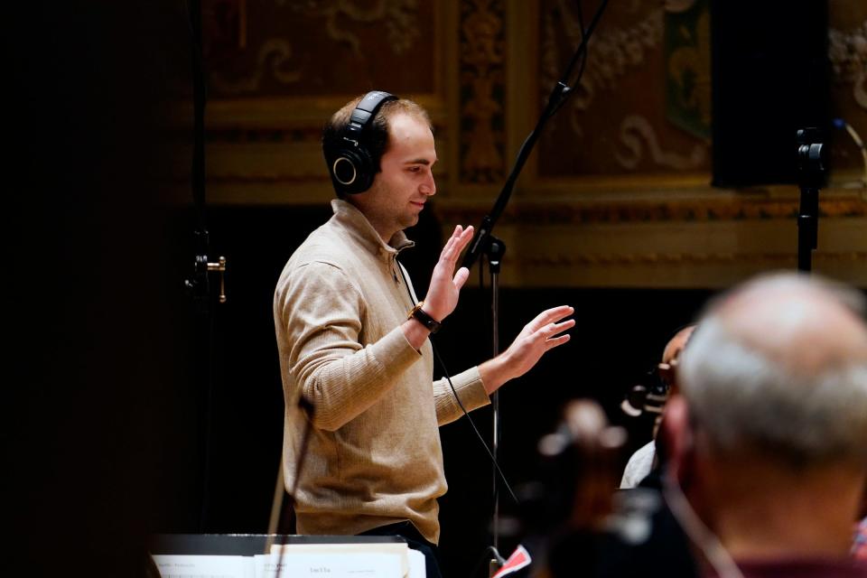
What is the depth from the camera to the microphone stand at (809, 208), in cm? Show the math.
Opposite edges: (810, 128), (811, 269)
True size across the view ~ 26.1 cm
Size in pixels = sqrt((811 - 810)**2 + (269 - 128)**2) = 141 px
Focal length ~ 3500 px
Distance from the camera = focal length * true size / size in pixels = 3500 * 26.1 / 141 = 647.9 cm
